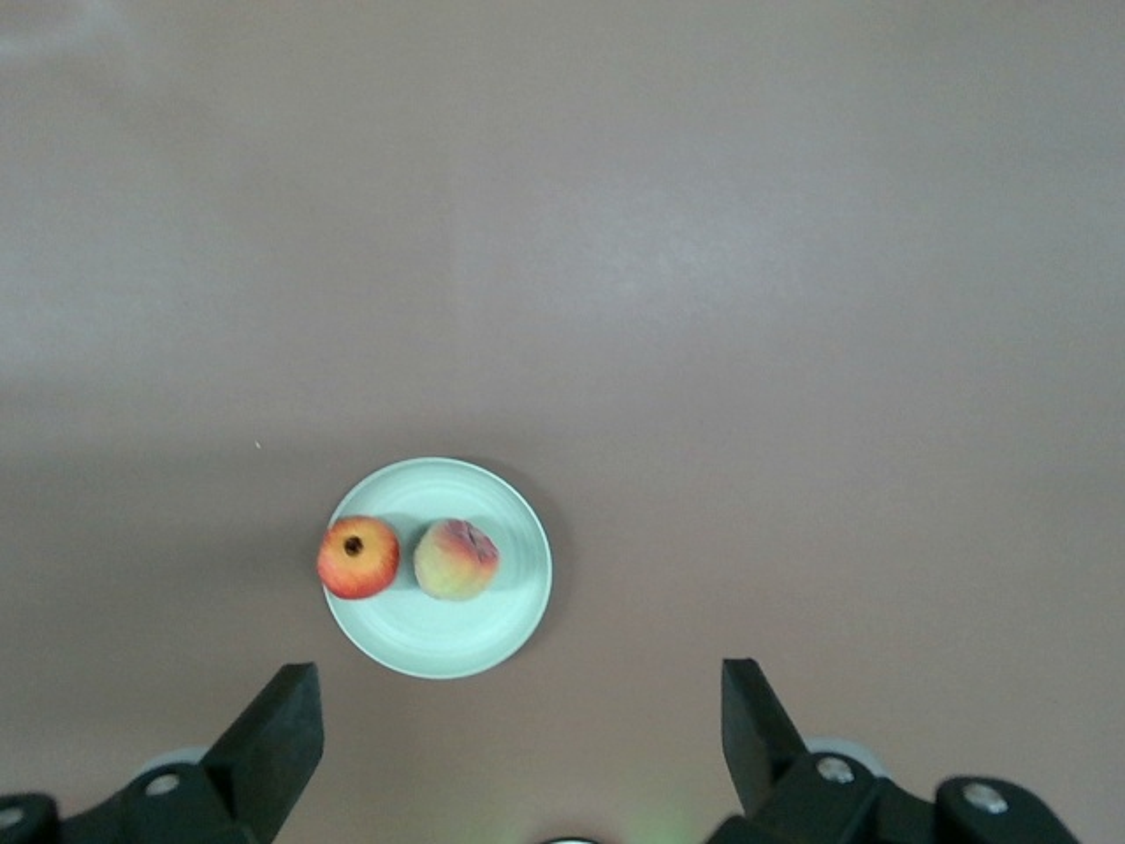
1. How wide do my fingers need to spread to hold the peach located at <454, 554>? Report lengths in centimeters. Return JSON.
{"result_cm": 7.5}
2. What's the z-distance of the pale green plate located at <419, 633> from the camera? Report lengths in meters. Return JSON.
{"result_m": 0.688}
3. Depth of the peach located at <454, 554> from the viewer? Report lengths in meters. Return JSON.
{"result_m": 0.618}
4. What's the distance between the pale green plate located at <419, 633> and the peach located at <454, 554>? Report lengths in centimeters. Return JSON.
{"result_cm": 12.7}
